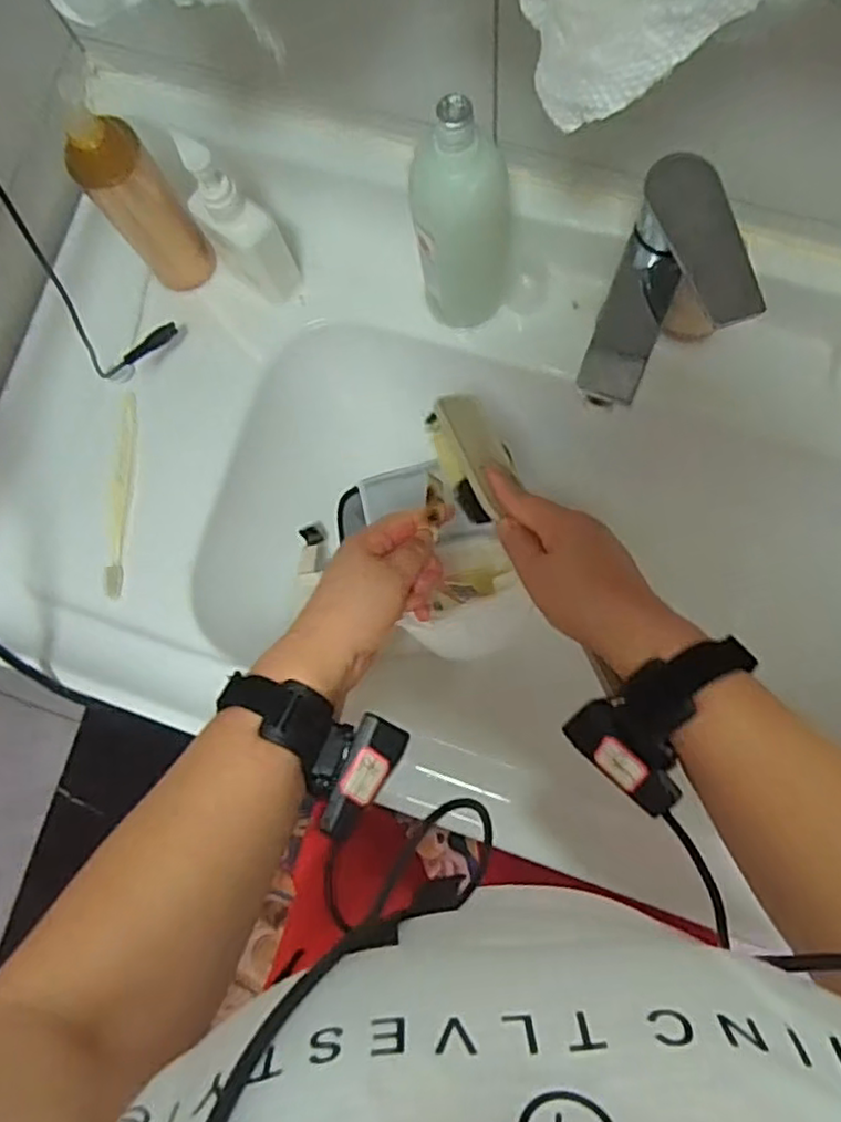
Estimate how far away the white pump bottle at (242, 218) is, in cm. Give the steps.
Opposite edges: (171, 138), (301, 278)
Real size across the view: about 14.2 cm
Apparent size = sqrt((301 - 171)^2 + (278 - 138)^2) = 191 px
Focal length: about 740 px
Distance = focal length * real size / apparent size = 740 * 14.2 / 191 = 55.0 cm
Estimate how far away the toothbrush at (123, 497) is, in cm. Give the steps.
Opposite edges: (129, 393), (112, 600)
Real size across the view: about 17.4 cm
Apparent size = sqrt((129 - 112)^2 + (600 - 393)^2) = 208 px
Distance = focal length * real size / apparent size = 740 * 17.4 / 208 = 61.9 cm
